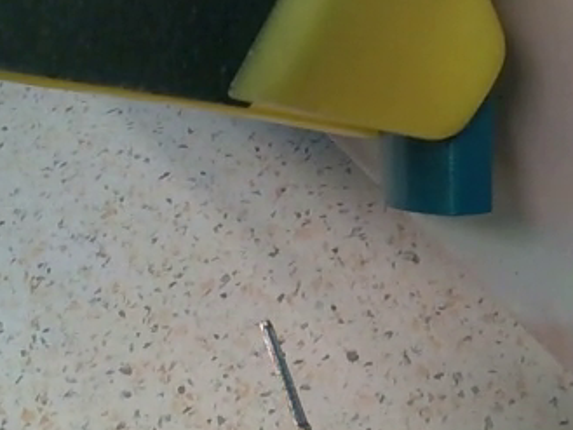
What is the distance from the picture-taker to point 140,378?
8.19 inches

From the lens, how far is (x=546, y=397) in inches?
6.84

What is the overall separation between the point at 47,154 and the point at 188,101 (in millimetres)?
233

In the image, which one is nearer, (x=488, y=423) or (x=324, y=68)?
(x=324, y=68)

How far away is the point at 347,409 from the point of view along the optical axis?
0.186 metres

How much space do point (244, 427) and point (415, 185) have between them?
0.389ft

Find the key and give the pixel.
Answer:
[289,389]

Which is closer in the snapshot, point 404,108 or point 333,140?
point 404,108

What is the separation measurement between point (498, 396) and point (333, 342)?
49 mm

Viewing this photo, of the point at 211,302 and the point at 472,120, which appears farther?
the point at 211,302

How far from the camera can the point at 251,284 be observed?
218 millimetres

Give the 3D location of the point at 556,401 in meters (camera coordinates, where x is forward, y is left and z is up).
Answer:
(0.172, -0.071, -0.049)

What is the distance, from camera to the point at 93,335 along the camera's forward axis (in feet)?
0.729

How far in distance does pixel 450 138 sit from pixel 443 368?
0.112 metres

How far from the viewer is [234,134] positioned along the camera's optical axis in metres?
0.260

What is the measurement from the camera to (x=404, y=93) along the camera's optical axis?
0.077 m

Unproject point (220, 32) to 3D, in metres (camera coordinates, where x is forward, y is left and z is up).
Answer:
(0.062, 0.006, 0.016)

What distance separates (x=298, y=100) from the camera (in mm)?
68
